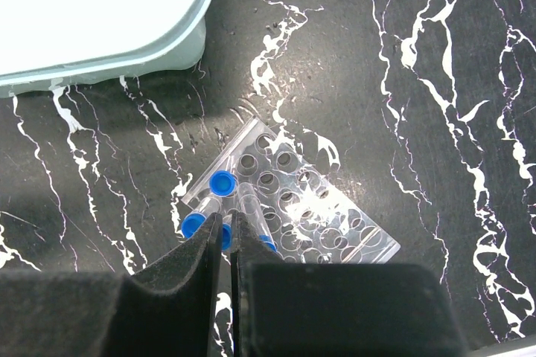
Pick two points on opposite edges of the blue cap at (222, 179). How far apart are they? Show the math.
Physical size ≈ 1.2 cm
Opposite edges: (222, 170), (222, 195)
Size in the image = 195 - 170 = 25 px
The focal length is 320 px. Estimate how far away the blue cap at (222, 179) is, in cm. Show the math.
Depth = focal length × physical size / size in the image = 320 × 1.2 / 25 = 15.4 cm
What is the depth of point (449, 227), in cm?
24.8
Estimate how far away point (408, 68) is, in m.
0.232
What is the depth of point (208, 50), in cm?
23.6
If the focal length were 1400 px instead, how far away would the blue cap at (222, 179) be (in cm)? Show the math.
Depth = focal length × physical size / size in the image = 1400 × 1.2 / 25 = 67.2 cm
